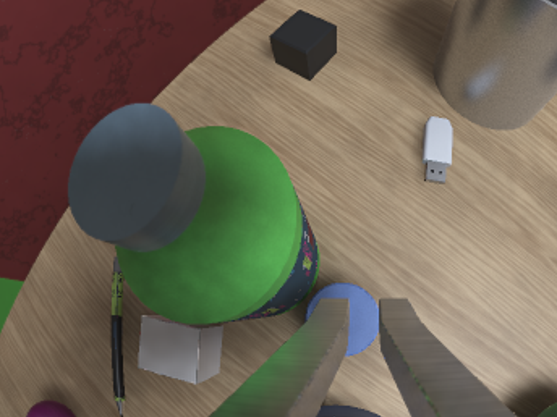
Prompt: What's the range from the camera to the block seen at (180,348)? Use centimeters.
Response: Depth: 16.2 centimeters.

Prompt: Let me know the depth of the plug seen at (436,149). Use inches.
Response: The camera is 7.5 inches from the plug seen at (436,149).

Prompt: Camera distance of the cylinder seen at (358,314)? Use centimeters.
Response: The cylinder seen at (358,314) sits about 16.3 centimeters away.

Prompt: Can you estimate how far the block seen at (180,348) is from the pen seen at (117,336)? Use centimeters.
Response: ~6.6 centimeters

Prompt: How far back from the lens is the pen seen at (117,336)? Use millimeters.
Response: Around 198 millimeters.

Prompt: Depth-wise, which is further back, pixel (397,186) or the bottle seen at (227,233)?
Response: I'd go with pixel (397,186).

